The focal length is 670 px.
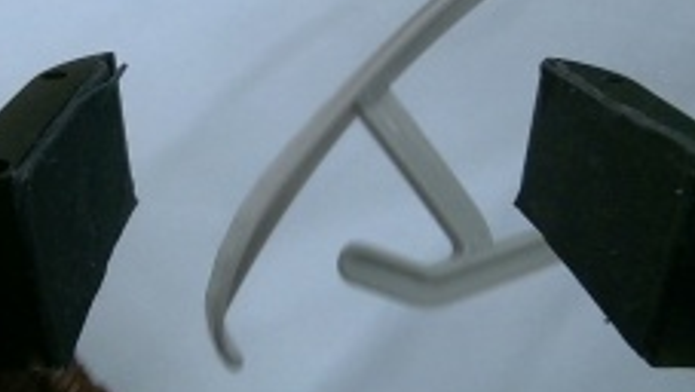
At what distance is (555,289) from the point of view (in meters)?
0.320

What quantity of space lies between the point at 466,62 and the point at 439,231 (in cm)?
11.7

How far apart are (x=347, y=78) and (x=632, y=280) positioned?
0.280m

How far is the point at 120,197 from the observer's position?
4.14 inches

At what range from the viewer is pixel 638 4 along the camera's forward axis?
44.7cm

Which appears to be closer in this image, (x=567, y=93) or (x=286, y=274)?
(x=567, y=93)

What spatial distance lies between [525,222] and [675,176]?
0.852 ft

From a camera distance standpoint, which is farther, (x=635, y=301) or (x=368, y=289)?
(x=368, y=289)

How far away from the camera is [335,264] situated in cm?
30.6

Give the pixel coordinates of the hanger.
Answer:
[286, 197]

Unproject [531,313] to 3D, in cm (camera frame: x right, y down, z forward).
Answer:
(8.2, 5.3, 31.1)

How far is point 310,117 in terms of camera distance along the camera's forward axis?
0.343 metres

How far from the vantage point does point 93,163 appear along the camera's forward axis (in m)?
0.094

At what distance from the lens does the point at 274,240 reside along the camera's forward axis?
30.6 centimetres

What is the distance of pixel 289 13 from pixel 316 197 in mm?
127

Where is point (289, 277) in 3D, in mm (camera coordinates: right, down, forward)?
(-27, 36, 298)

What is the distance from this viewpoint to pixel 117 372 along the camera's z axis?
26.2 centimetres

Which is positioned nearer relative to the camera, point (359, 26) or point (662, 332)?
point (662, 332)
